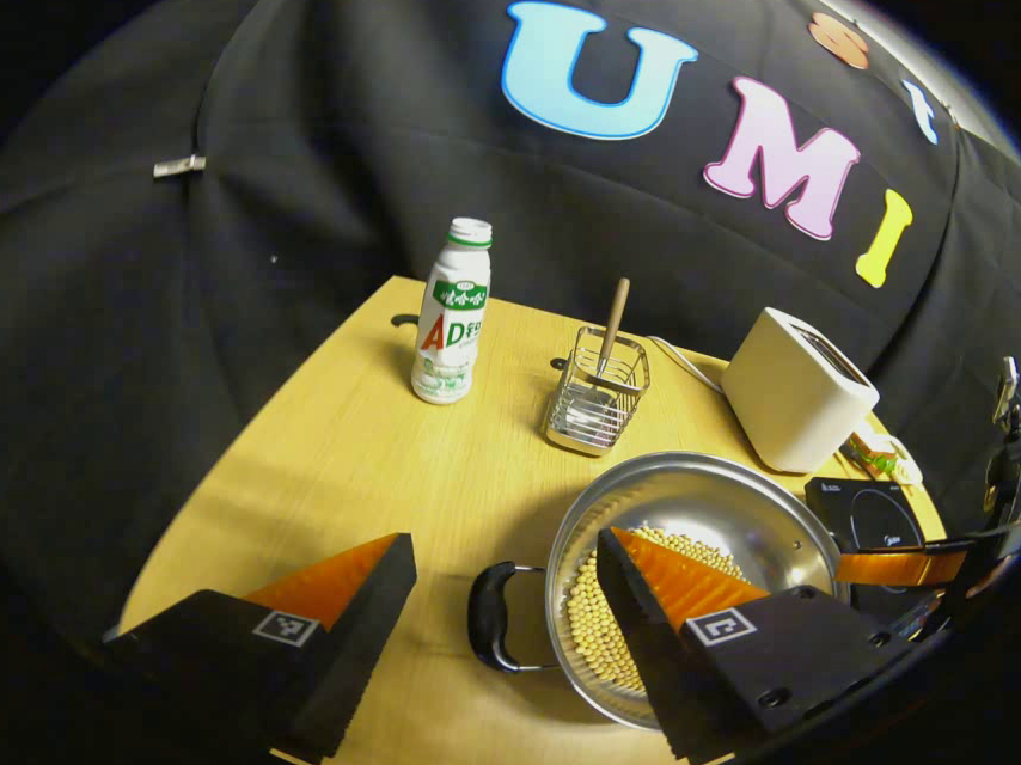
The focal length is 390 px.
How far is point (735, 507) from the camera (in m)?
0.286
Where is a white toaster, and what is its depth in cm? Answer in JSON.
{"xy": [800, 393], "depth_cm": 37.1}
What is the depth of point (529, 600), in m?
0.223
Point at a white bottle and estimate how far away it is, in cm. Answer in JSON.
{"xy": [454, 294], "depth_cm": 32.1}
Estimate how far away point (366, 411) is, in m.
0.350
